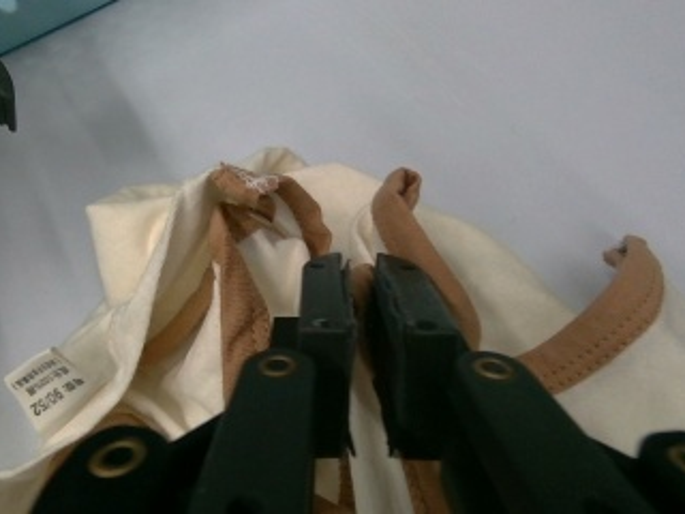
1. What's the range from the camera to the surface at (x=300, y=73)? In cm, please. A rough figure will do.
20
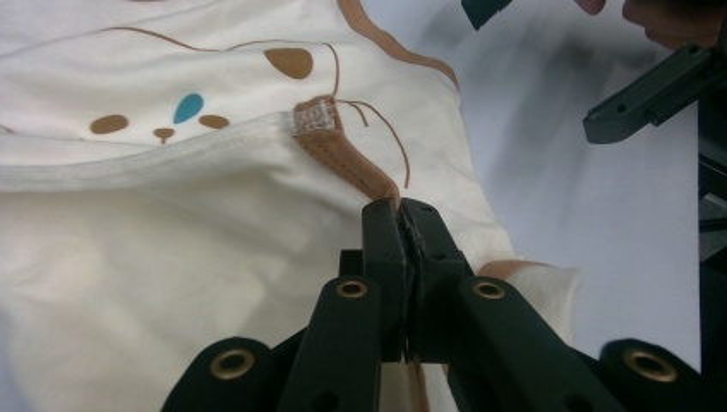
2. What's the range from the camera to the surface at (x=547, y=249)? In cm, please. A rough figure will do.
16
